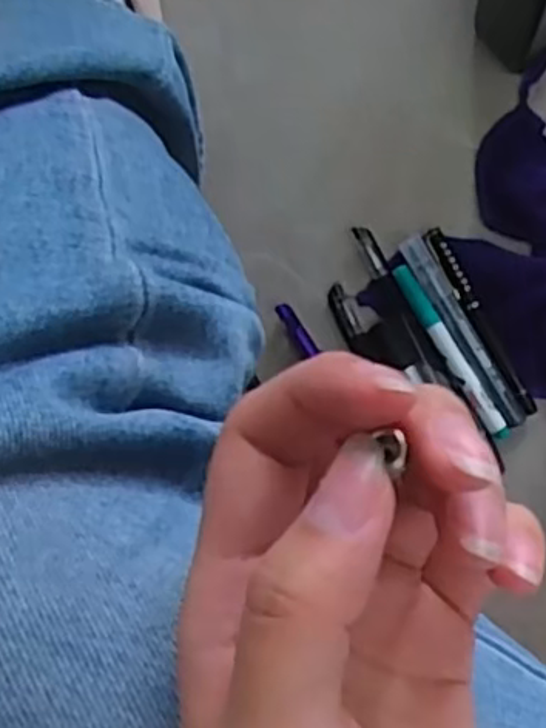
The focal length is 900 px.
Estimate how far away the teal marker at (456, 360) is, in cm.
57.6
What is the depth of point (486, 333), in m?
0.574
